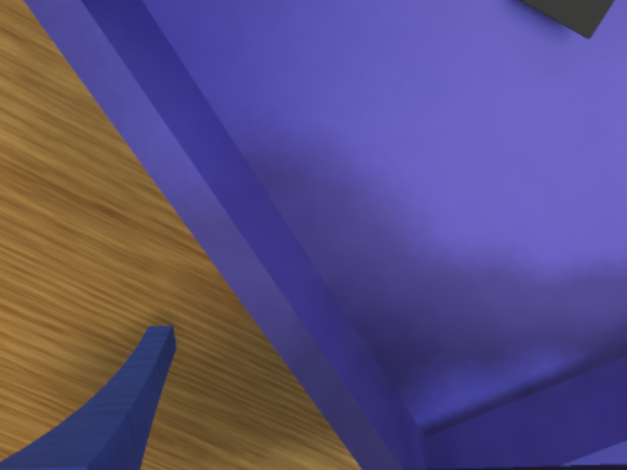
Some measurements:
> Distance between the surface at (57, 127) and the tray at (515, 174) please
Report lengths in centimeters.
9.0 cm
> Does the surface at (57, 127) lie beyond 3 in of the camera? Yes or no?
yes
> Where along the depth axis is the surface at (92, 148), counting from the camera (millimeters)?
144 mm
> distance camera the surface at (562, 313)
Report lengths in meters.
0.149 m
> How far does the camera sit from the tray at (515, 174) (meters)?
0.136 m
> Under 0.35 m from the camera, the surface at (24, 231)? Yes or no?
yes
